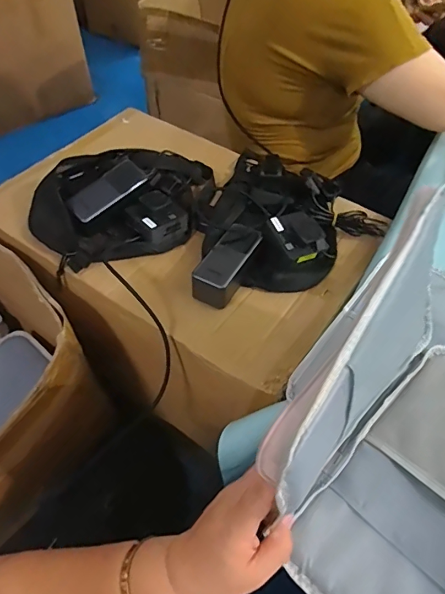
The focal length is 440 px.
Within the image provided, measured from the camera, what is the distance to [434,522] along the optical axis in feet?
1.308

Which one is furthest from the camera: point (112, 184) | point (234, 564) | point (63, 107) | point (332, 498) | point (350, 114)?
point (63, 107)

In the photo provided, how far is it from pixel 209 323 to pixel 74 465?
13.43 inches

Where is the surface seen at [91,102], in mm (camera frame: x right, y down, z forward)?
(-647, -959, 2166)

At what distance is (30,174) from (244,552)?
0.704m

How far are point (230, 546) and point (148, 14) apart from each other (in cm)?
142.1

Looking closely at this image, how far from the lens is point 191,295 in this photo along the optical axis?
24.73 inches

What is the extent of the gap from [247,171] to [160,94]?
83.6cm

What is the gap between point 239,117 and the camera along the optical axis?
868mm

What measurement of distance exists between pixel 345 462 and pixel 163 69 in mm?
1346

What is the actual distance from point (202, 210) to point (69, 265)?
0.783 feet

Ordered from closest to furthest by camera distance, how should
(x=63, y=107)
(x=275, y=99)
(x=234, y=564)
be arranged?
1. (x=234, y=564)
2. (x=275, y=99)
3. (x=63, y=107)

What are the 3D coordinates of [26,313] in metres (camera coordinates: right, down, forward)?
(-0.414, 0.036, 0.931)

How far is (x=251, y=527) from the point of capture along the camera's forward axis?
0.317m

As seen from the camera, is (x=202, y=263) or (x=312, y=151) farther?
(x=312, y=151)

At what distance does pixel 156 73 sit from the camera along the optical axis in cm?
142.4

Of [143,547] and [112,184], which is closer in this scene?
[143,547]

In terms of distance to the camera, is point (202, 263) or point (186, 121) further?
point (186, 121)

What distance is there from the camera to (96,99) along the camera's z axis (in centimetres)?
220.7

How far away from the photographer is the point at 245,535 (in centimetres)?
31.8

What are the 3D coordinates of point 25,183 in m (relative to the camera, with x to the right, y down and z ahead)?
(-0.344, -0.198, 0.767)

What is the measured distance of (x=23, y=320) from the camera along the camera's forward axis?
2.995 ft

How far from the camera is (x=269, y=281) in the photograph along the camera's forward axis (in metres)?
0.656
